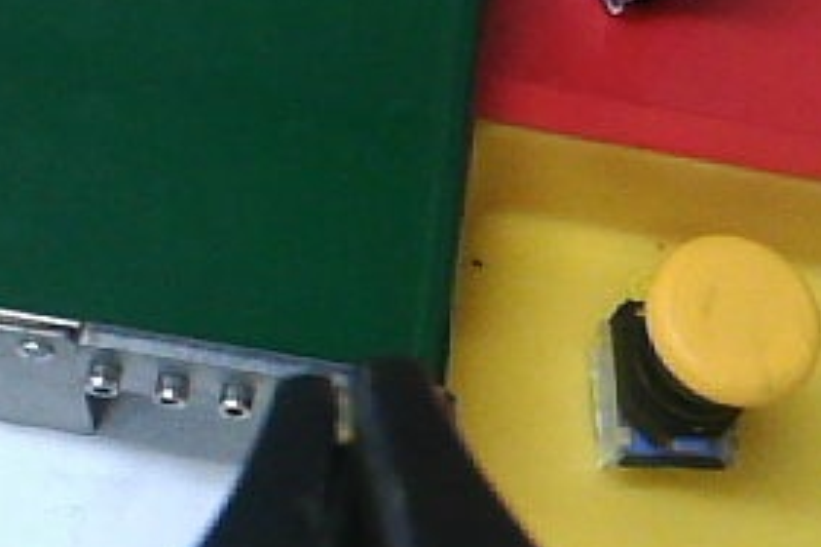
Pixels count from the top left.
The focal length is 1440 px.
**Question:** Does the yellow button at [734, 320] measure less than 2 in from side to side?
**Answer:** Yes

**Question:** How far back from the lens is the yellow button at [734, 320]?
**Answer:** 12.2 in

